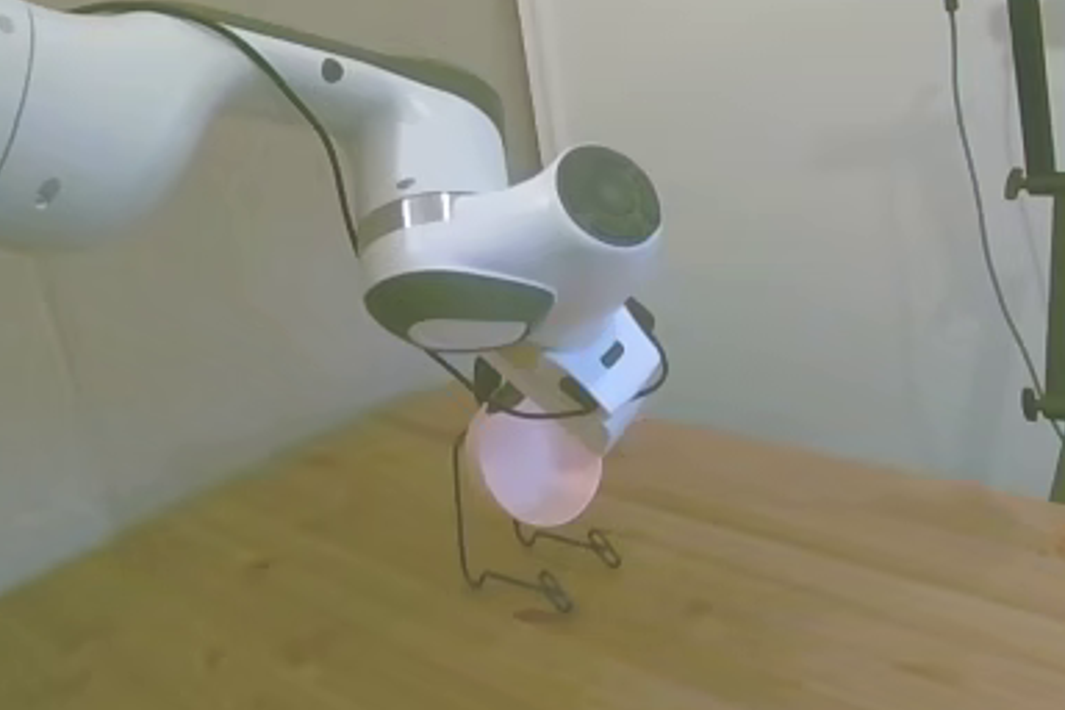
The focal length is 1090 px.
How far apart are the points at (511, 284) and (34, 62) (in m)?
0.269
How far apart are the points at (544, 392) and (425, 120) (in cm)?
24.2
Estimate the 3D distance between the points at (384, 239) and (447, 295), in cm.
5.0
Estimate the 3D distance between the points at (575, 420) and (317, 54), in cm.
32.8
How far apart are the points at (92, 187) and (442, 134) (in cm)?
22.2
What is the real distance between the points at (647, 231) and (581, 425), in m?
0.220
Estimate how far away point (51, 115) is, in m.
0.447
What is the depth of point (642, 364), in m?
0.757
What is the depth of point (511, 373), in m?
0.812
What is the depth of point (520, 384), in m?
0.815
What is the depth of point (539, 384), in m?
0.797
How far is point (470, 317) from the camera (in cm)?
61.9
